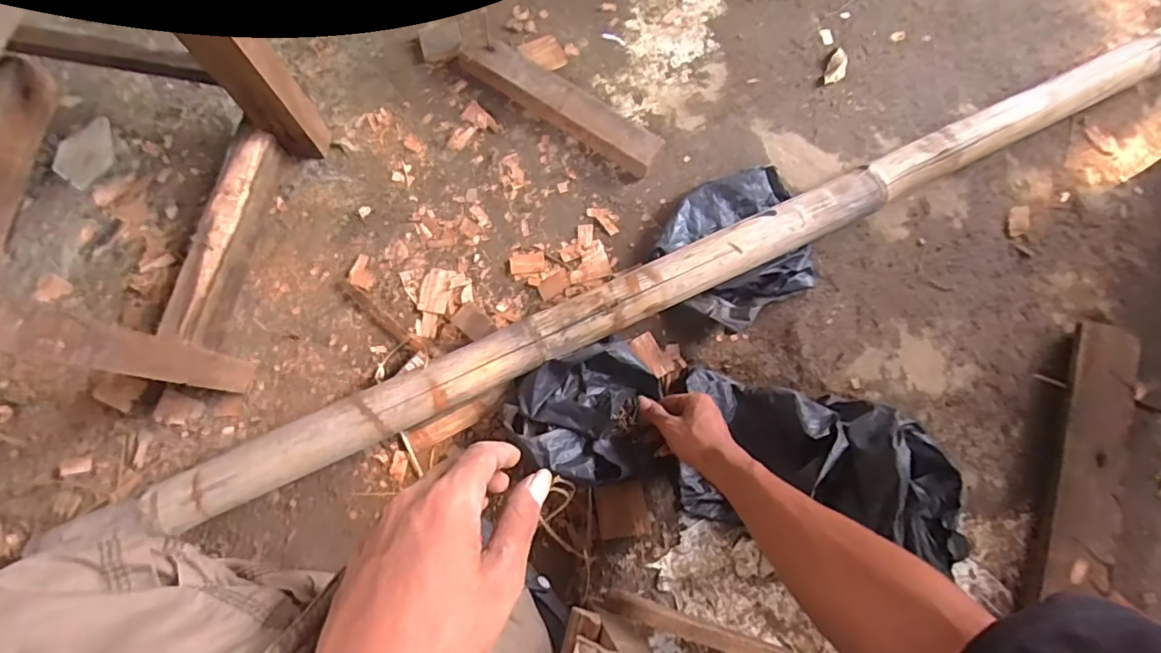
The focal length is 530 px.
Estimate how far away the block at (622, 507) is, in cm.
64.8
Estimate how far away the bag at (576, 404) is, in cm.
65.0
